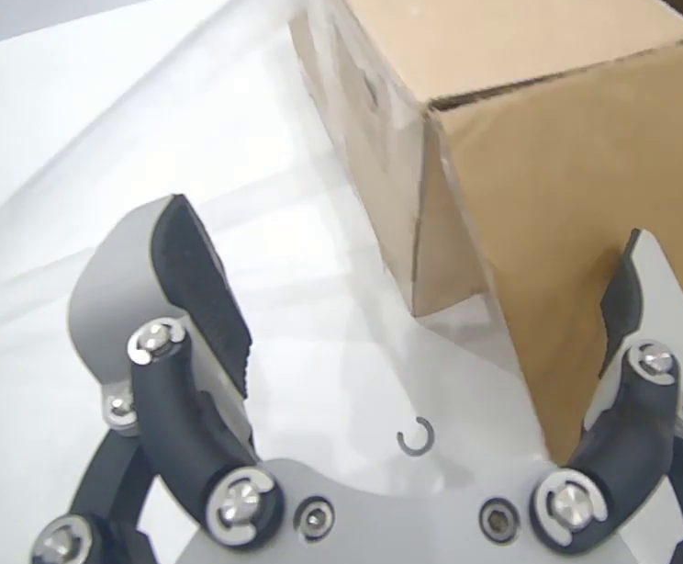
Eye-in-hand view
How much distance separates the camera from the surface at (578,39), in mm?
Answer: 114 mm
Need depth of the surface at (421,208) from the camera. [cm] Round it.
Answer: 15 cm
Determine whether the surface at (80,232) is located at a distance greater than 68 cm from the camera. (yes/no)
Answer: no
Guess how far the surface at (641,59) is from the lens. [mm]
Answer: 102 mm
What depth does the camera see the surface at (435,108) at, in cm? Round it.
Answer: 11 cm
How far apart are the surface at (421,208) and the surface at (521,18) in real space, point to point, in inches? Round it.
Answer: 3 in
